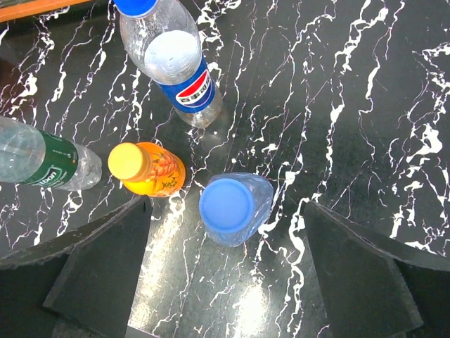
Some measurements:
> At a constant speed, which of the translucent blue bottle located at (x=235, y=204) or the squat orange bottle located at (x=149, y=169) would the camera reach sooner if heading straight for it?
the translucent blue bottle
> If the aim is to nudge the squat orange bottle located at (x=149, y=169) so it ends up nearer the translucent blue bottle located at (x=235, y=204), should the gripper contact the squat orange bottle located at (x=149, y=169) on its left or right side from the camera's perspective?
left
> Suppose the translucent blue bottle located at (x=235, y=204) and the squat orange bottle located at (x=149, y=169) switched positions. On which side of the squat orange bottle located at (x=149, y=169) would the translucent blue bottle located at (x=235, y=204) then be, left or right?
left
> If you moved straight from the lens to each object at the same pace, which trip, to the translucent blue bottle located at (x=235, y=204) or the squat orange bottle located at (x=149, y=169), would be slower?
the squat orange bottle
